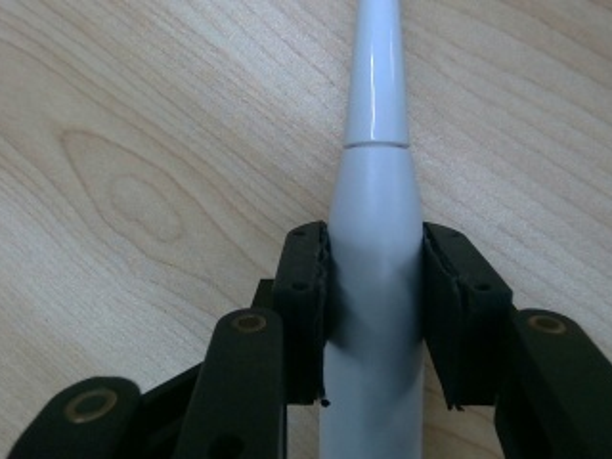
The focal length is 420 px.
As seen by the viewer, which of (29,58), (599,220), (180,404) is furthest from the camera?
(29,58)

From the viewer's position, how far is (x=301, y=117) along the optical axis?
11.2 centimetres

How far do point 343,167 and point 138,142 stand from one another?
2.53 inches

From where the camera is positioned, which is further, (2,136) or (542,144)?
(2,136)

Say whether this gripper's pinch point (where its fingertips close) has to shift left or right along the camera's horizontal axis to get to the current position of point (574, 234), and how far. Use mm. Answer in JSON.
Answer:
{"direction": "right", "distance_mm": 53}

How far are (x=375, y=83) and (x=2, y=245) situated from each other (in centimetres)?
11.6

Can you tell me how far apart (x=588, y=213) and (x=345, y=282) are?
6.9 centimetres

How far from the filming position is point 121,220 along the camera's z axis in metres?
0.121

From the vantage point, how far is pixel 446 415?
0.110 m

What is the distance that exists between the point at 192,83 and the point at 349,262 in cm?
6.9

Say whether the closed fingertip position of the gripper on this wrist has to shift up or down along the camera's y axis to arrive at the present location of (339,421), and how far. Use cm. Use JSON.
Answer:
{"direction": "down", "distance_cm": 3.3}

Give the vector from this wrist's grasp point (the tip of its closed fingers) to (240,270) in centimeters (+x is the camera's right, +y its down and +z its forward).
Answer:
(-3.5, 0.5, 0.5)

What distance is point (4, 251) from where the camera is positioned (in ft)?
0.416

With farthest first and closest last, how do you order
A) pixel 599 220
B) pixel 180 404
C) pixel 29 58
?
pixel 29 58 > pixel 599 220 > pixel 180 404

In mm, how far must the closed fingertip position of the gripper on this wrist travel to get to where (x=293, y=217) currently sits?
23

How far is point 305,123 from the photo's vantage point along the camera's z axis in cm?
11.2

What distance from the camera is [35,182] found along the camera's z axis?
12.4cm

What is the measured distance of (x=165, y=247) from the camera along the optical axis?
0.120 meters

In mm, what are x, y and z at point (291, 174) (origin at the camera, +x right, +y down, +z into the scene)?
(-4, -15, 113)

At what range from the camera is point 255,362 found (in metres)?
0.061

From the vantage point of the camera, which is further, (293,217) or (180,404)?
(293,217)

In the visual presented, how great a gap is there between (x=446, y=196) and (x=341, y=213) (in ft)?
0.121

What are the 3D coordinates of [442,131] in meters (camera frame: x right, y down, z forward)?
(0.036, -0.026, 0.107)

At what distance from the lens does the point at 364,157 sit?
0.084 m

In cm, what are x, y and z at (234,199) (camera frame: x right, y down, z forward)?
(-1.9, -0.8, 11.6)

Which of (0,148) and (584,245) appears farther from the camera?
(0,148)

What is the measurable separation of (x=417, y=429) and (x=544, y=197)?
0.066 metres
